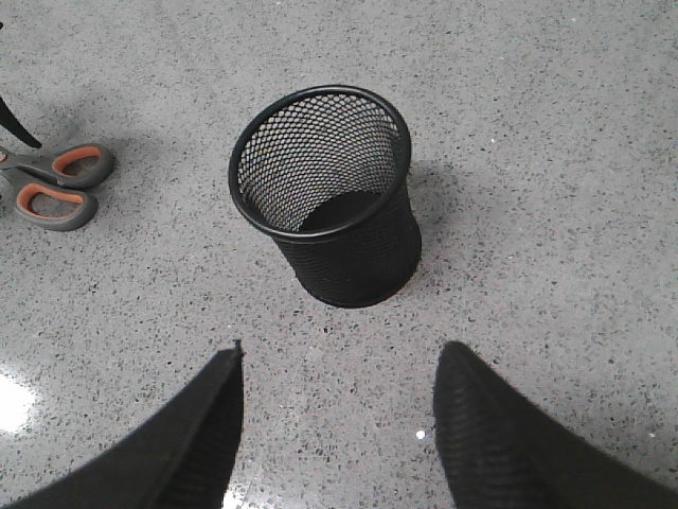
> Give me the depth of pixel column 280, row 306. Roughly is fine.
about 13 in
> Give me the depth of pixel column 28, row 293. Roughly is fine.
about 15 in
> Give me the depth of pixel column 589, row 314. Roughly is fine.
about 11 in
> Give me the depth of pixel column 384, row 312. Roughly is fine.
about 12 in
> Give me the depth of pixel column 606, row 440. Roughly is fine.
about 10 in
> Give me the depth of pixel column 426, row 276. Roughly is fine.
about 12 in
